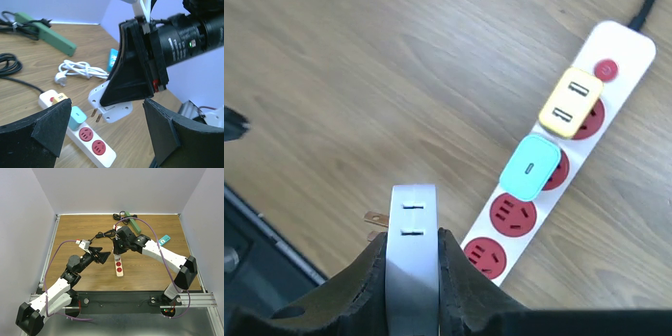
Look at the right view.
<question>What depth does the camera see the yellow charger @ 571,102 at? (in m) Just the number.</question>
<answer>0.234</answer>
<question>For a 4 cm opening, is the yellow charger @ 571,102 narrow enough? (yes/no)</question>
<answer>Yes.</answer>
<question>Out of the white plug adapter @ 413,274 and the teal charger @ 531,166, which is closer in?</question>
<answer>white plug adapter</answer>
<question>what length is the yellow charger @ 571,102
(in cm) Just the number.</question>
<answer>4.3</answer>
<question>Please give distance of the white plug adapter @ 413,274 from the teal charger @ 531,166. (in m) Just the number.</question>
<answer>0.152</answer>
